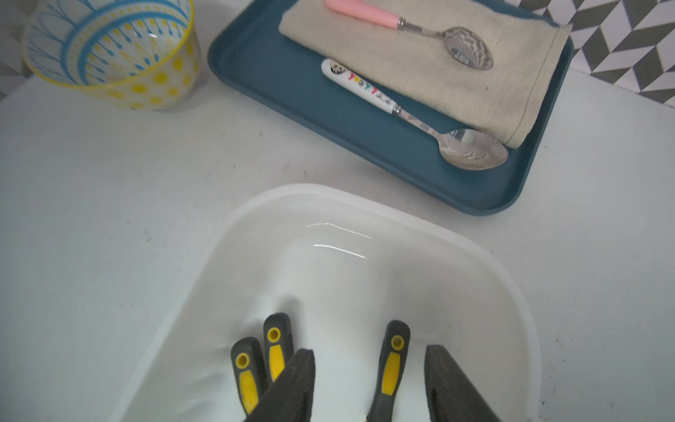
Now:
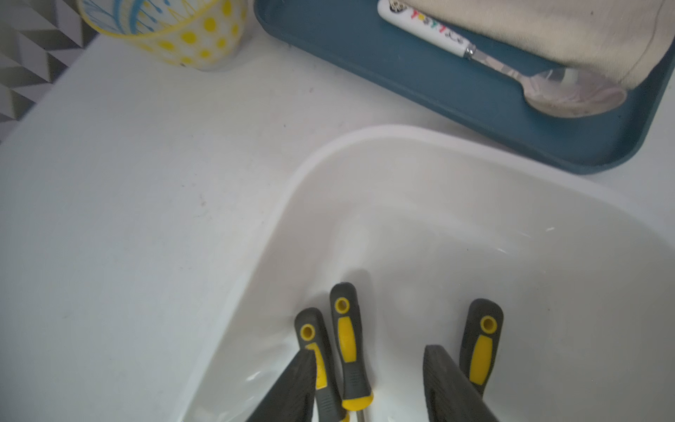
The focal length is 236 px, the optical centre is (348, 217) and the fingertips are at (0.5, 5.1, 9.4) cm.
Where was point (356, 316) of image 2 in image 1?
[288, 343]
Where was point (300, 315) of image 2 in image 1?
[237, 344]
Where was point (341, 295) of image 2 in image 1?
[273, 325]
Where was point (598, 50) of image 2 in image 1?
[489, 118]
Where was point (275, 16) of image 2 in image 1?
[228, 66]
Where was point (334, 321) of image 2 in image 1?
[266, 349]
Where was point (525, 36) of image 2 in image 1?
[438, 102]
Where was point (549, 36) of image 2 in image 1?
[455, 103]
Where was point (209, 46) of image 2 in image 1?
[160, 94]
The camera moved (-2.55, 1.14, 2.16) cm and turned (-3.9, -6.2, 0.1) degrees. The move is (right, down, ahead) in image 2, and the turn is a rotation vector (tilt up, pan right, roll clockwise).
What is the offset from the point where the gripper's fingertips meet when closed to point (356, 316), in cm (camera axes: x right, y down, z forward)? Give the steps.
Match in image 1: (288, 343)
Lens distortion: small
Corrected for the turn = (288, 343) rotated by (3.9, 6.2, -0.1) degrees = (316, 321)
Parallax in x = 316 - 356 = -40 px
Pixels from centre = 316 - 348 = -32 px
Depth = (focal length * move right - pixels from centre * move ahead) / parallax = (236 * (-2.55) - (-32) * 2.16) / (-40) = (-601.8 - (-69.12)) / (-40) = -532.68 / (-40) = 13.3 cm
Right of the camera: about 0.5 cm
Down from the camera: about 5.2 cm
From the fingertips = (right, down, depth) - fingertips = (0.5, 5.2, 13.3) - (0.5, 5.1, 9.4) = (0.0, 0.1, 3.9) cm
Between the fingers? no
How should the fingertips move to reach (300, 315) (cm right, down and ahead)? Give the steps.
Match in image 1: (237, 344)
Lens distortion: small
Corrected for the turn = (237, 344) rotated by (3.9, 6.2, -0.1) degrees = (270, 319)
Parallax in x = 270 - 300 = -30 px
Pixels from centre = 270 - 348 = -78 px
Depth = (focal length * move right - pixels from centre * move ahead) / parallax = (236 * (-2.55) - (-78) * 2.16) / (-30) = (-601.8 - (-168.48)) / (-30) = -433.32 / (-30) = 14.4 cm
Right of the camera: about -2.9 cm
Down from the camera: about 5.6 cm
From the fingertips = (right, down, depth) - fingertips = (-2.9, 5.6, 14.4) - (0.5, 5.1, 9.4) = (-3.4, 0.5, 5.0) cm
Between the fingers? no
